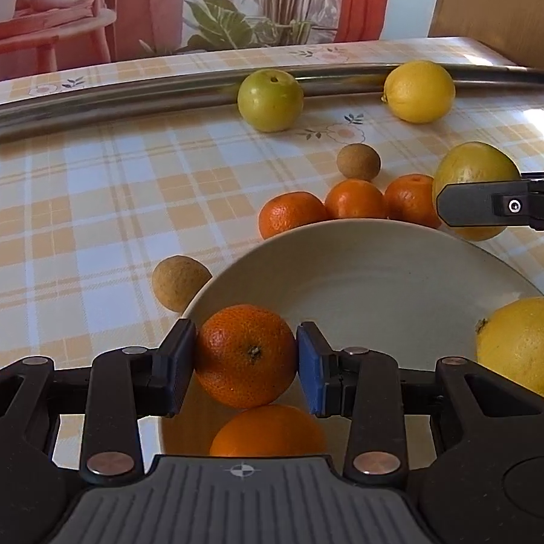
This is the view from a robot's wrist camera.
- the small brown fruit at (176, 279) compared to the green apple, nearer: The small brown fruit
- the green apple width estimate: 47 mm
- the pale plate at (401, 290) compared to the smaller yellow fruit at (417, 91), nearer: The pale plate
